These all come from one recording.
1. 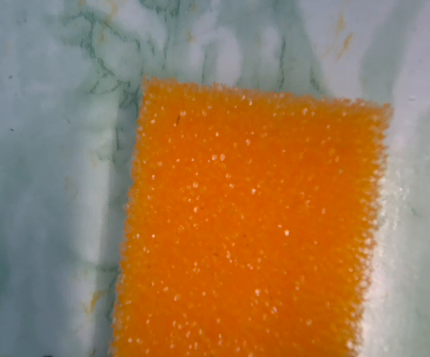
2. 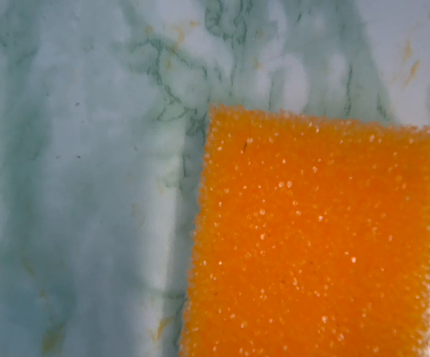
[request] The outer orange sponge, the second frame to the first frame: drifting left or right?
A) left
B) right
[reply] A)
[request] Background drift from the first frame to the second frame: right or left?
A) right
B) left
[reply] A)
